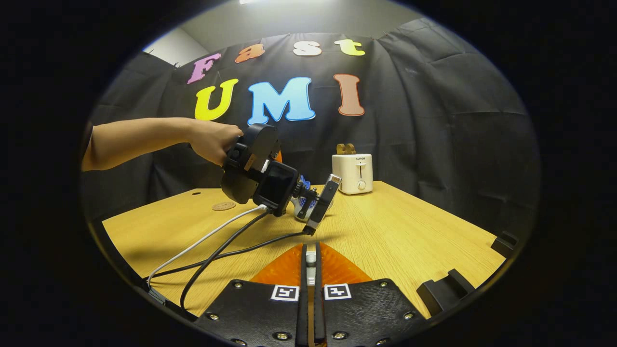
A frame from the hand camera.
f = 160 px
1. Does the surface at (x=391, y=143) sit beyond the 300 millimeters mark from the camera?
yes
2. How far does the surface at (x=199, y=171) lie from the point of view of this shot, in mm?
745 millimeters
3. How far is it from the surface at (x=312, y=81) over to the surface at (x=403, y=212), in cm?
83.3 centimeters
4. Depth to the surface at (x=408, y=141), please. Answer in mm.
668 millimeters
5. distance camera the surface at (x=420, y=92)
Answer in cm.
53.9 centimeters
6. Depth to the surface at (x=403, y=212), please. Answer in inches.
13.3 inches
